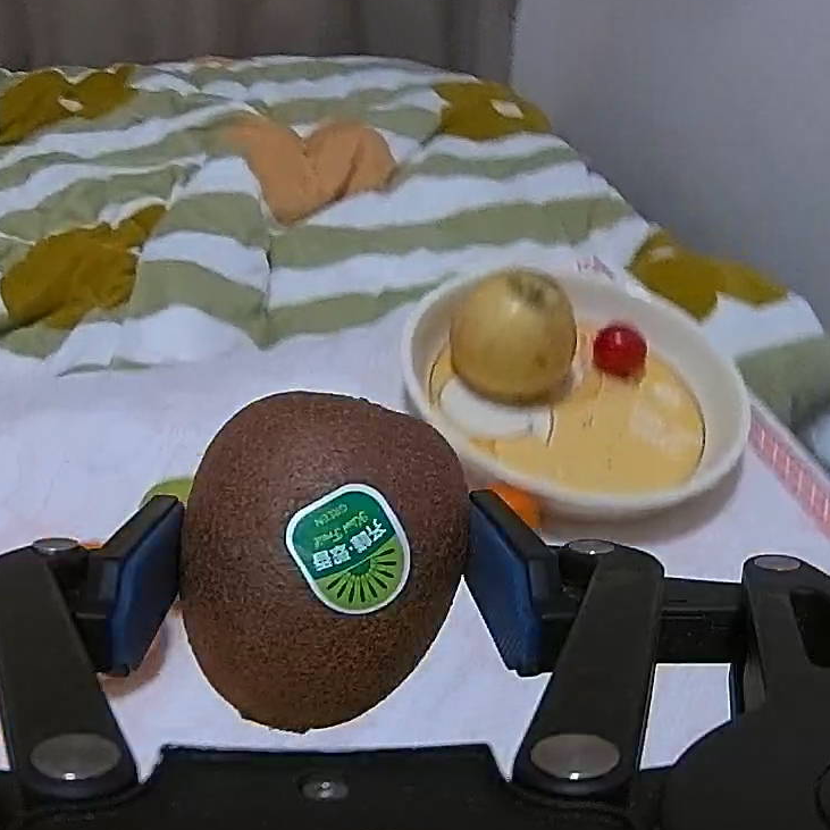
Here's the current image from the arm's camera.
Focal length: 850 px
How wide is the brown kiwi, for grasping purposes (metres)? 0.047
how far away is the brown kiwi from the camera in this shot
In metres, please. 0.128
